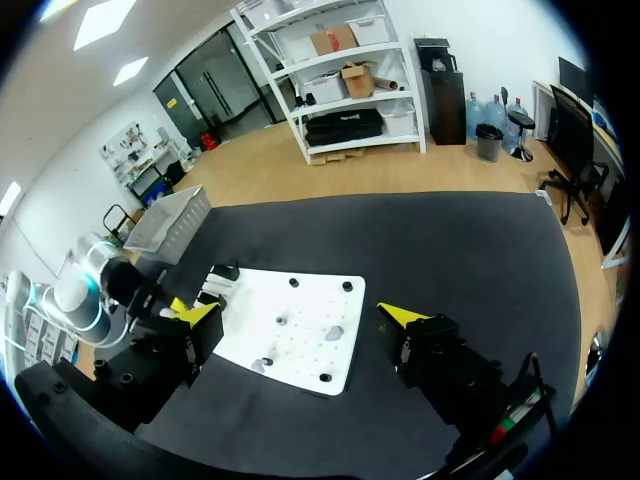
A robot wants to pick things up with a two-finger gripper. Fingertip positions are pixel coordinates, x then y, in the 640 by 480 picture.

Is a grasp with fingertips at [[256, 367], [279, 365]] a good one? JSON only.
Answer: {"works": true}

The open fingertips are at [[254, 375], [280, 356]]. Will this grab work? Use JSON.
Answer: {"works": true}

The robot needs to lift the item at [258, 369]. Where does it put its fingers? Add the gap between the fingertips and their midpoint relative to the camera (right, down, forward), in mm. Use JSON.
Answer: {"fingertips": [[254, 347], [282, 387]], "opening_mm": 70, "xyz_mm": [-49, 169, 227]}

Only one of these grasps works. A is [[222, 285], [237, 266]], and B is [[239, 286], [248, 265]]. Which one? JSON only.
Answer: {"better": "A", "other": "slips"}

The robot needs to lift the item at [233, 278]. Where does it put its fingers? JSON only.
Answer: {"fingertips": [[225, 289], [232, 260]]}

